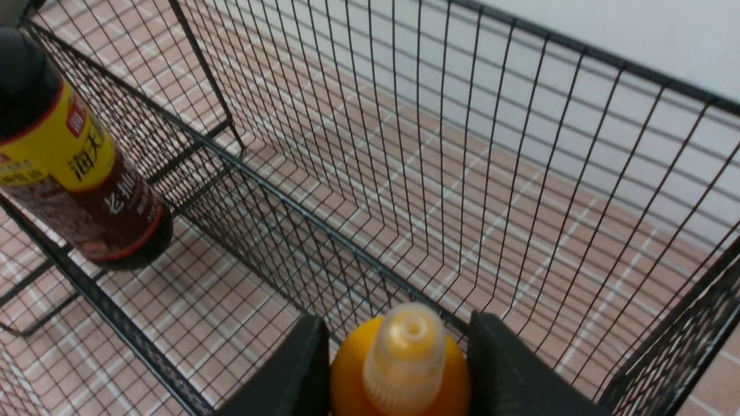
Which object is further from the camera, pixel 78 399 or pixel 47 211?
pixel 78 399

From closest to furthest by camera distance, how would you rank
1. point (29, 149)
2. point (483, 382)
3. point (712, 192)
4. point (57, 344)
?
point (483, 382) → point (29, 149) → point (712, 192) → point (57, 344)

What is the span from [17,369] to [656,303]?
0.481 metres

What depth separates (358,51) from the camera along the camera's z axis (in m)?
0.510

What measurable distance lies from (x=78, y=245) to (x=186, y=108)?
9.86 inches

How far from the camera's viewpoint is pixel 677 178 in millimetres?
372

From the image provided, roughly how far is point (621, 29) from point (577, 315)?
19.0cm

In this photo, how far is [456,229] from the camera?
421mm

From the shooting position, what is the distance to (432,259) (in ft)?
1.343

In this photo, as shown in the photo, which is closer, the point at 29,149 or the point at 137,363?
the point at 29,149

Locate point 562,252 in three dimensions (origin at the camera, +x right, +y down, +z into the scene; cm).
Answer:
(13.8, 2.6, 39.9)

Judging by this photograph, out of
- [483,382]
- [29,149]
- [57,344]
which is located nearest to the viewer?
[483,382]

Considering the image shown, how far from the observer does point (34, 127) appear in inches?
10.84

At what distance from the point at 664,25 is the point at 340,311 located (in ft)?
0.915

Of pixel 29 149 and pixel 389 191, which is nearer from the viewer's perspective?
pixel 29 149

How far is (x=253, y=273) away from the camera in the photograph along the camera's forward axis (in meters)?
0.425

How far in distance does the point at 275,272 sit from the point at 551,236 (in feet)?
0.721

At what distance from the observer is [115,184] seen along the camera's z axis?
0.337m

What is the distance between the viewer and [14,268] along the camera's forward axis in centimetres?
46.6

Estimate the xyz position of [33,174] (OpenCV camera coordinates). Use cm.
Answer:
(-19.0, -2.4, 28.9)

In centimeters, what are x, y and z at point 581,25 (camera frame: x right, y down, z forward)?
(12.4, -11.9, 32.6)

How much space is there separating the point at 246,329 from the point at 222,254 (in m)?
0.075

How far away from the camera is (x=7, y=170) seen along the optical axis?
0.917ft
